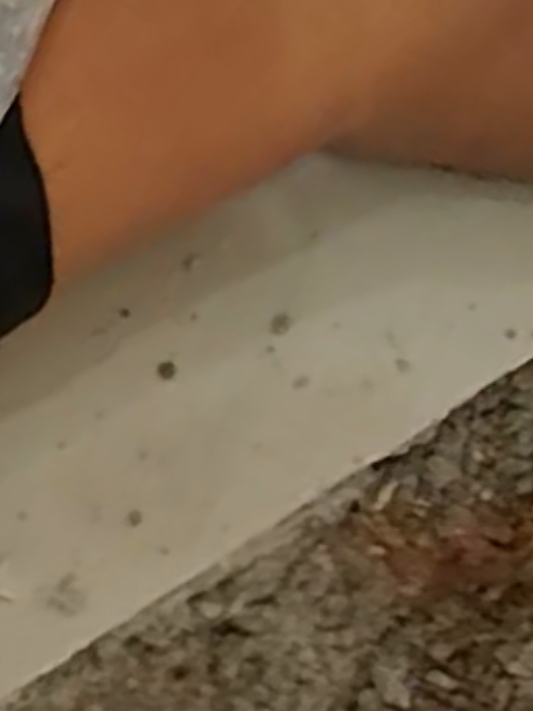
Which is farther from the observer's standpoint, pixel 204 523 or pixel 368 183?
pixel 368 183

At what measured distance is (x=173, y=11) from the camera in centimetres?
36.5

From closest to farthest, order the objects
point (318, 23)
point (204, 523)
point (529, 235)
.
point (318, 23) → point (204, 523) → point (529, 235)

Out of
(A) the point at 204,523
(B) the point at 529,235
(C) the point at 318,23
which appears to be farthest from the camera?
(B) the point at 529,235

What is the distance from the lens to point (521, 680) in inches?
18.62

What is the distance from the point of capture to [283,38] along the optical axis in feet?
1.232

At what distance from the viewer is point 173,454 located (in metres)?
0.435

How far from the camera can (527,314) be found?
1.511 ft

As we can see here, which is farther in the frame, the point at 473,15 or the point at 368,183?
the point at 368,183

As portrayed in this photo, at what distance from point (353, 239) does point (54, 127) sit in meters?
0.146

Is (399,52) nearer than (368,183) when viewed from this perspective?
Yes

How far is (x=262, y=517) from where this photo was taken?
43.3 cm

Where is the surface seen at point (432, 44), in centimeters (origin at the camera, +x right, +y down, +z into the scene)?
(5.4, -10.0, 39.9)

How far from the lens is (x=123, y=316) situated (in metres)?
0.450

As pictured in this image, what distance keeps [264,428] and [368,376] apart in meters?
0.043

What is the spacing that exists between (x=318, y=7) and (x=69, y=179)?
93mm

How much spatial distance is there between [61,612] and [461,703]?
0.158 metres

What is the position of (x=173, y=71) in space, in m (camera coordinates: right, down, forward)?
(-0.028, -0.086, 0.371)

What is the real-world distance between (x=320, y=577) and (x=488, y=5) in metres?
0.219

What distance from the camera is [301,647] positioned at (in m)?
0.472

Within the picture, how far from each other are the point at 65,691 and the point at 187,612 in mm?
50

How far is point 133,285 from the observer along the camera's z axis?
45.5 centimetres

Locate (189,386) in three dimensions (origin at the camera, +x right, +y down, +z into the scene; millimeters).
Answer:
(-27, 11, 446)
